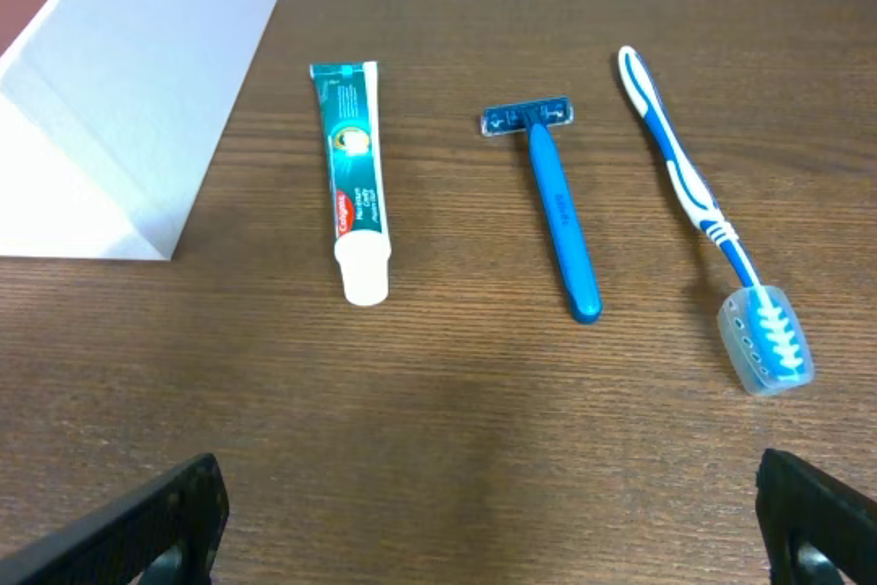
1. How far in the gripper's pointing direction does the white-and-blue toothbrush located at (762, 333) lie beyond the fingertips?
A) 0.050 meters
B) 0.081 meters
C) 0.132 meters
B) 0.081 meters
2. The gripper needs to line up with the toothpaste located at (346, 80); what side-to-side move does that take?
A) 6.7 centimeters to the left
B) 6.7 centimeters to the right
A) 6.7 centimeters to the left
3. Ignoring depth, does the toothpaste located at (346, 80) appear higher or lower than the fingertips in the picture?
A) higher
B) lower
A) higher
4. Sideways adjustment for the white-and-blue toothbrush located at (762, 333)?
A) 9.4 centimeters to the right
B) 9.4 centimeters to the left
A) 9.4 centimeters to the right
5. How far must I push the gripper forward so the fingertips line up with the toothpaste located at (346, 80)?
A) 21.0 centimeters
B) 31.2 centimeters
A) 21.0 centimeters
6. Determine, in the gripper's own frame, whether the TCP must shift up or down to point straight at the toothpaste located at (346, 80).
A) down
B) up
B) up
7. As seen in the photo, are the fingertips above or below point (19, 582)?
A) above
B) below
A) above
